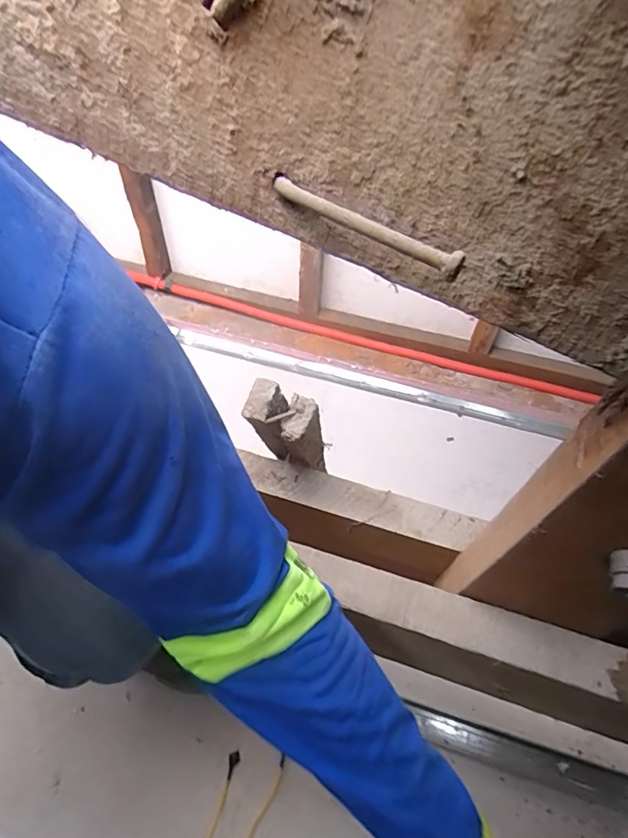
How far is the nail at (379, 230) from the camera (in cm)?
16.0
